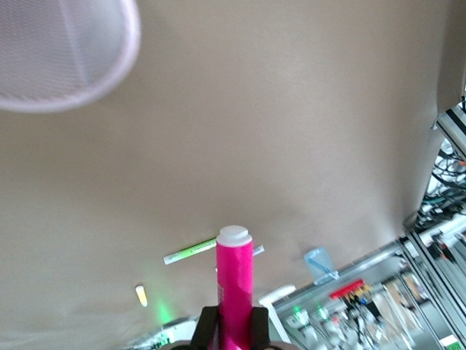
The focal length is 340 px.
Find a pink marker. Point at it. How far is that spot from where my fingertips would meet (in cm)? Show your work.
Where the fingertips would meet: at (234, 326), depth ~ 16.4 cm
Pink marker: at (233, 249), depth ~ 13.5 cm
Ahead = object depth - fingertip depth = 13.5 - 16.4 = -2.9 cm
Right of the fingertips ~ 0.2 cm
Down from the fingertips ~ -4.2 cm
Distance = sqrt(ahead**2 + right**2 + down**2) = sqrt((-2.9)**2 + 0.2**2 + (-4.2)**2) = 5.1 cm
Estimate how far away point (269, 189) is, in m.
0.60
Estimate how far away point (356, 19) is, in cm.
34.4
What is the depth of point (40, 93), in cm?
18.6
